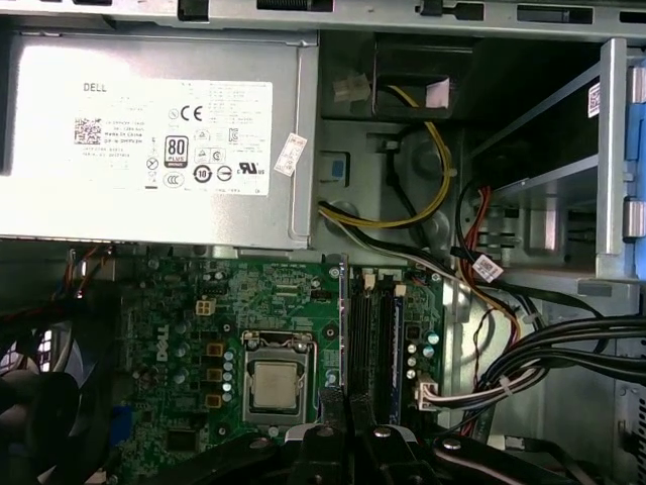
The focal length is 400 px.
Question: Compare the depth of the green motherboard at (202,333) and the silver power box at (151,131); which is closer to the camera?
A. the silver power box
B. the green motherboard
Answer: A.

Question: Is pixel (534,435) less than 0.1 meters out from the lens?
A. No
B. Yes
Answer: A.

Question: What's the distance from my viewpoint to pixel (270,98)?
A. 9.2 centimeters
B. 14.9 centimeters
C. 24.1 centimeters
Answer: B.

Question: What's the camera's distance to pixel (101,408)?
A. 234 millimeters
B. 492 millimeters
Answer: A.

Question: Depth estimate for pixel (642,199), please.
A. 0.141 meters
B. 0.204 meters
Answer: A.

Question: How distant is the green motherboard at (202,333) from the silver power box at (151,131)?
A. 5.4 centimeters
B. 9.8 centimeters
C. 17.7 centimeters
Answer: C.

